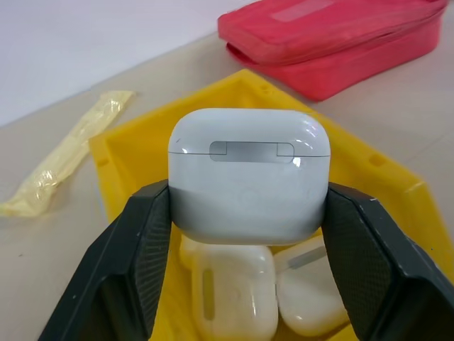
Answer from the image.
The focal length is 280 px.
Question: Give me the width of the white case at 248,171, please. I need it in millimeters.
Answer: 51 mm

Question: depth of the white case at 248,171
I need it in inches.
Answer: 3.4 in

